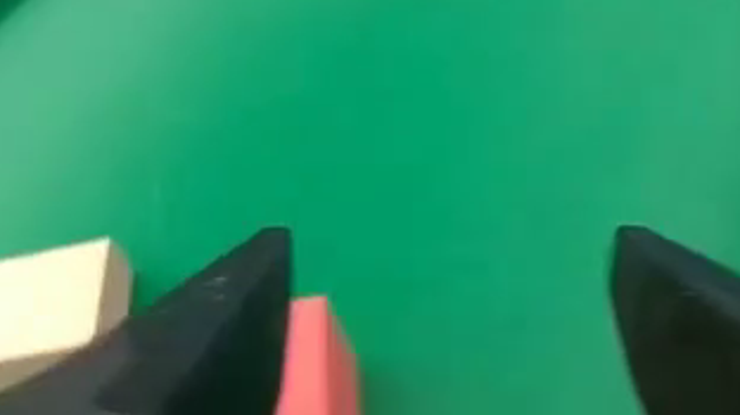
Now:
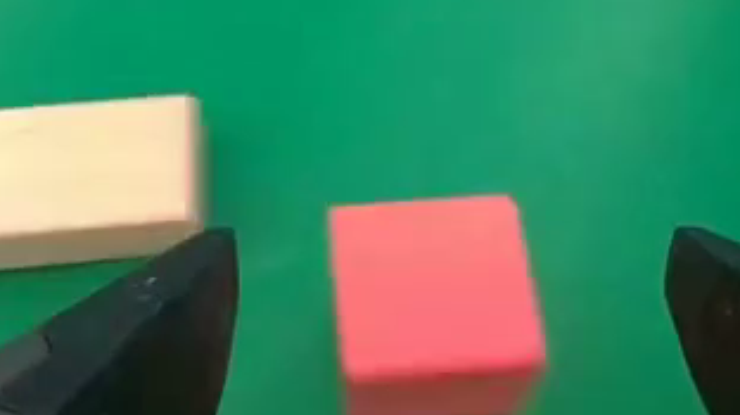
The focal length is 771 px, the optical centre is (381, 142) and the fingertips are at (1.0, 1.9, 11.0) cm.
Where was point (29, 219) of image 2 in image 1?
out of view
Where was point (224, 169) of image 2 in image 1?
[154, 294]
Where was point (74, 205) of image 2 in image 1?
[17, 338]
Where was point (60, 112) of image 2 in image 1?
[13, 262]
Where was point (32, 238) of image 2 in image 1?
out of view
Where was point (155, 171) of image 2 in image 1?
[80, 303]
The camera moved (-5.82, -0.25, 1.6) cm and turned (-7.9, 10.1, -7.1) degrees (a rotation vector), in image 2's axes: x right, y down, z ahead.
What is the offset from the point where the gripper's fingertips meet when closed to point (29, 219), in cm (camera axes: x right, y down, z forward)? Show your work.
Match in image 1: out of view, so can't triangulate
Depth by eye: about 14.1 cm
Right of the camera = (x - centre x) * depth / focal length = (29 - 381) * 14.1 / 771 = -6.4 cm
Down from the camera = (y - centre y) * depth / focal length = (219 - 142) * 14.1 / 771 = 1.4 cm
From the fingertips = (right, down, depth) - fingertips = (-6.4, 1.4, 14.1) - (1.0, 1.9, 11.0) = (-7.4, -0.5, 3.1) cm
Would closing now pinch that exact spot? no
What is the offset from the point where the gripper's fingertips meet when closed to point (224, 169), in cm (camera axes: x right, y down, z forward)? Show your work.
Match in image 1: (154, 294)
Lens distortion: small
Corrected for the turn = (154, 294) rotated by (7.9, -10.1, 7.1) degrees = (-10, 153)
Disparity in x = -10 - 224 = -234 px
Pixels from centre = -10 - 381 = -391 px
Depth = (focal length * move right - pixels from centre * move ahead) / disparity = (771 * (-5.82) - (-391) * 1.6) / (-234) = (-4487.22 - (-625.6)) / (-234) = -3861.62 / (-234) = 16.5 cm
Right of the camera = (x - centre x) * depth / focal length = (224 - 381) * 16.5 / 771 = -3.4 cm
Down from the camera = (y - centre y) * depth / focal length = (169 - 142) * 16.5 / 771 = 0.6 cm
From the fingertips = (right, down, depth) - fingertips = (-3.4, 0.6, 16.5) - (1.0, 1.9, 11.0) = (-4.4, -1.3, 5.5) cm
Would closing now pinch that exact spot? no
